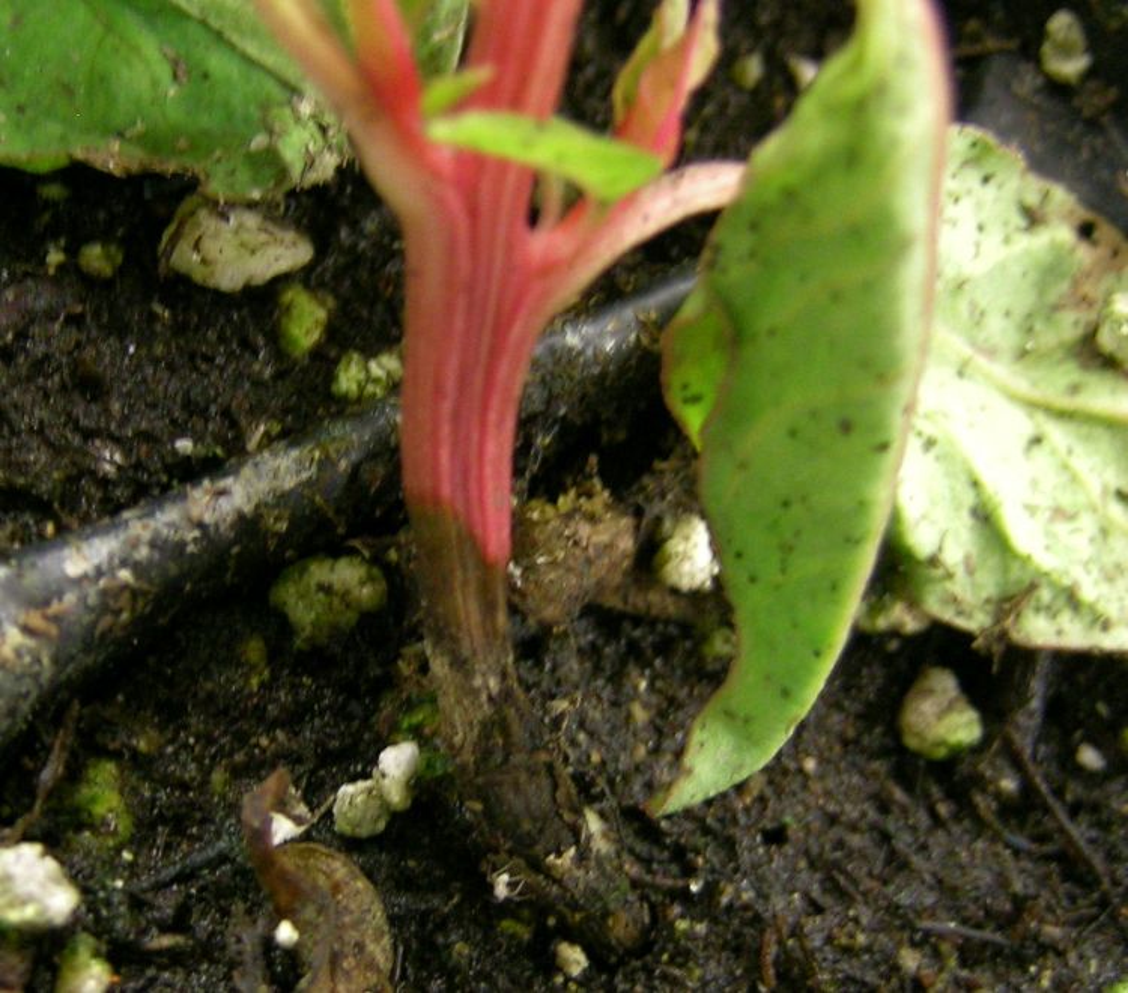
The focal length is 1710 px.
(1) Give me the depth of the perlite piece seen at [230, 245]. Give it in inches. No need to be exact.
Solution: It's roughly 4 inches from the lens.
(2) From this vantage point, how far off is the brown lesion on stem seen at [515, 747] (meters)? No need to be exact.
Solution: Roughly 0.10 meters.
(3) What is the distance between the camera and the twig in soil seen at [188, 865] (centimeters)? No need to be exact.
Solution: Close to 10 centimeters.
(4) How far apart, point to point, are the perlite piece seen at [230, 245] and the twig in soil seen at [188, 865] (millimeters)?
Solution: They're about 39 millimeters apart.
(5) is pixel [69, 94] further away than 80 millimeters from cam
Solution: Yes
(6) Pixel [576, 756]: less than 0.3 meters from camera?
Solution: Yes
